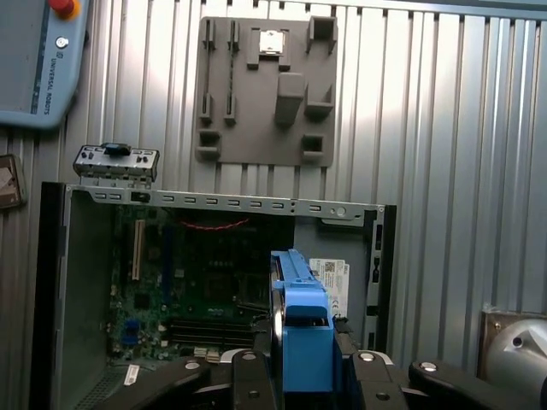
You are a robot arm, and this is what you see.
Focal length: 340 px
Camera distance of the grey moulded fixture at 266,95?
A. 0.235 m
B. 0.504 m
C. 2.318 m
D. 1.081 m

B. 0.504 m

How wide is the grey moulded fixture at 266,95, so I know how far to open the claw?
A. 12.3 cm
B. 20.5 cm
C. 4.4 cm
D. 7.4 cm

B. 20.5 cm

